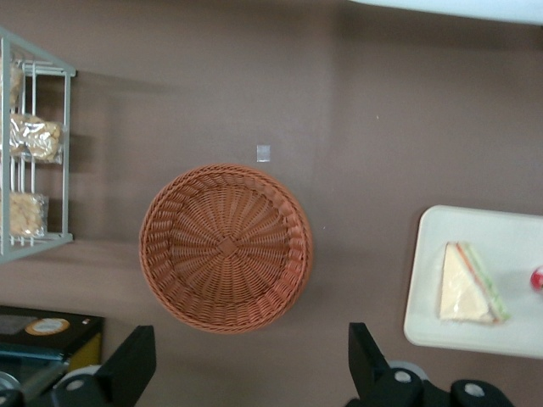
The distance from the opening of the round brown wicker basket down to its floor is 4.6 cm.
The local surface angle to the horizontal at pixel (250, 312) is 53 deg.
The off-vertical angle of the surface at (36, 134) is 75 deg.
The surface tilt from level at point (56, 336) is 89 deg.
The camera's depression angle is 86 deg.
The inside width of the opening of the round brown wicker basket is 27.5 cm.
